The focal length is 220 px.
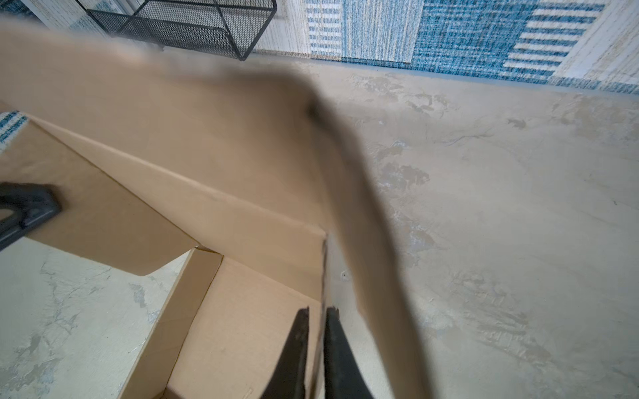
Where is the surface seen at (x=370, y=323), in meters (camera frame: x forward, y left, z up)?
(0.240, -0.058, -0.127)

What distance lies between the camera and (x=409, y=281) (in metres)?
0.25

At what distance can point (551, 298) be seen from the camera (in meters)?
0.23

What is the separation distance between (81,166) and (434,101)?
410 mm

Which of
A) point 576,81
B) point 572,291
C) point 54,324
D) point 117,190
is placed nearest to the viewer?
point 117,190

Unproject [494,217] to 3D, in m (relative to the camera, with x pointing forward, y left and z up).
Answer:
(0.267, -0.212, -0.023)

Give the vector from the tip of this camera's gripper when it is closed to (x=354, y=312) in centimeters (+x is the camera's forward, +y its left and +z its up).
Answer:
(15.3, -4.3, -6.9)

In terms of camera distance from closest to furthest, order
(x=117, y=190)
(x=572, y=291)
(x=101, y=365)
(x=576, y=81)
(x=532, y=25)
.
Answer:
(x=117, y=190) < (x=572, y=291) < (x=101, y=365) < (x=532, y=25) < (x=576, y=81)

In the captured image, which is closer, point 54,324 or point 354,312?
point 354,312

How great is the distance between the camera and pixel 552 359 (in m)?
0.21

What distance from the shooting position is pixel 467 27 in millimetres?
343

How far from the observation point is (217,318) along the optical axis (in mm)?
243

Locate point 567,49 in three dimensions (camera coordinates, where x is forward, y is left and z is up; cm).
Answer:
(32.0, -35.9, 19.7)

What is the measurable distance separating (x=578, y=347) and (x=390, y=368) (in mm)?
172

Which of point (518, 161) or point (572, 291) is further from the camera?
point (518, 161)

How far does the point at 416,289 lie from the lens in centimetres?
24.8

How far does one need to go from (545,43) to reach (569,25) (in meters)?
0.03

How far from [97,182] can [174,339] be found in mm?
177

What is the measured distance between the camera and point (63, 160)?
109 millimetres

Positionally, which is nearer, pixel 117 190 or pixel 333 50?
pixel 117 190

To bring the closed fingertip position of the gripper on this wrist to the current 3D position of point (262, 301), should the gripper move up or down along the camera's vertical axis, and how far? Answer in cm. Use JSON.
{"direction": "down", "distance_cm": 5.5}

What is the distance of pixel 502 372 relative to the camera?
0.21m

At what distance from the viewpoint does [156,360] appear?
8.47 inches

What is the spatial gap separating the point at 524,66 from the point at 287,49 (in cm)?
42.1

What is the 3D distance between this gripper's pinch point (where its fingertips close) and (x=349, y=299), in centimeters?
17.3

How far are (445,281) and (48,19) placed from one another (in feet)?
2.60

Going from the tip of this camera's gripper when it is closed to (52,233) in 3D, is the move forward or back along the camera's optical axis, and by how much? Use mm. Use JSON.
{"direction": "forward", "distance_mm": 33}
